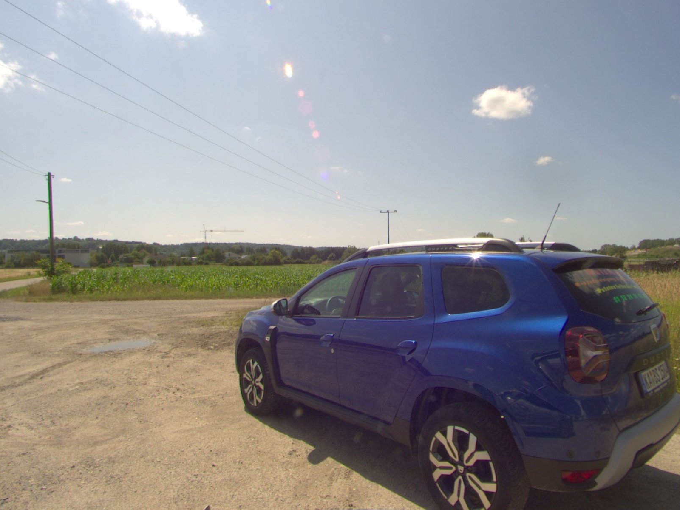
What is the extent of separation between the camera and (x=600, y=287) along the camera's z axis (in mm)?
2354

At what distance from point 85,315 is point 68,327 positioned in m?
2.59

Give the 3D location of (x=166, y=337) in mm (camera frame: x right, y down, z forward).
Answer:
(-3671, 1686, 9036)

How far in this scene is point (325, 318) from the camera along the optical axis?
3600mm

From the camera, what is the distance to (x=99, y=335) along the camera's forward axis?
30.7 feet

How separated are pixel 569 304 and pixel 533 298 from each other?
184mm

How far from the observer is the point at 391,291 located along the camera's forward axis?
4.86m

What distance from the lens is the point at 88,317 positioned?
40.1 ft

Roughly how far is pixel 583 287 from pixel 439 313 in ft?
2.77

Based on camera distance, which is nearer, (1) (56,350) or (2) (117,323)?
(1) (56,350)

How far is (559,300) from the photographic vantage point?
217 cm

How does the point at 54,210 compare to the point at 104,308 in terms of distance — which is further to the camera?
the point at 54,210

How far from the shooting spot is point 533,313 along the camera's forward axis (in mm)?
2224

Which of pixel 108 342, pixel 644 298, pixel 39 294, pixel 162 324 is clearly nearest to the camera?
pixel 644 298

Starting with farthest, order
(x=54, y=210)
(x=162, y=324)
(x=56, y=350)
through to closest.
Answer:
(x=54, y=210)
(x=162, y=324)
(x=56, y=350)

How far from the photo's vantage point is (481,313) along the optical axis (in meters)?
2.47

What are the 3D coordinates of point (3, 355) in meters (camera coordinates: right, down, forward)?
(-5.73, 1.65, 7.40)

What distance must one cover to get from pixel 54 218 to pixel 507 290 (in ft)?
129

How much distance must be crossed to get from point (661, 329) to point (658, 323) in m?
0.09

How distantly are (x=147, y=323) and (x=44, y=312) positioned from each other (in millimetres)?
5082

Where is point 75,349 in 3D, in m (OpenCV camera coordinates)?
(-4.88, 1.68, 7.95)

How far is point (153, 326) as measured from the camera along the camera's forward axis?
1047cm

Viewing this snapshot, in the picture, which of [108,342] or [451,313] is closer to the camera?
[451,313]
